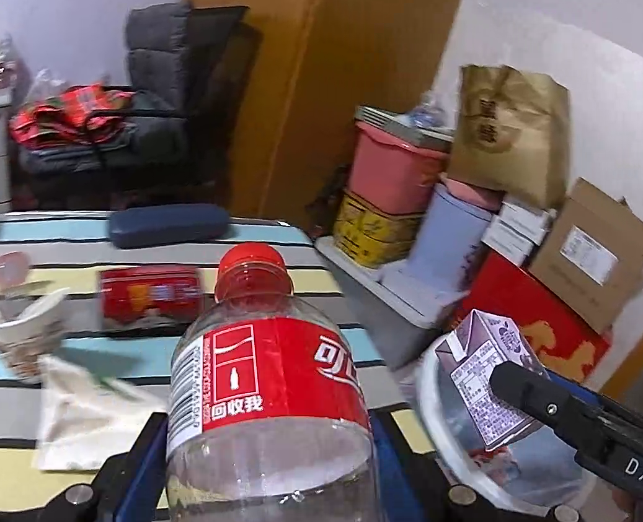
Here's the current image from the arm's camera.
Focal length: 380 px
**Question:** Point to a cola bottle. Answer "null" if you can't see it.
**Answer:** <274, 451>

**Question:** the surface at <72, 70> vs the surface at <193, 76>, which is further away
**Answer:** surface at <72, 70>

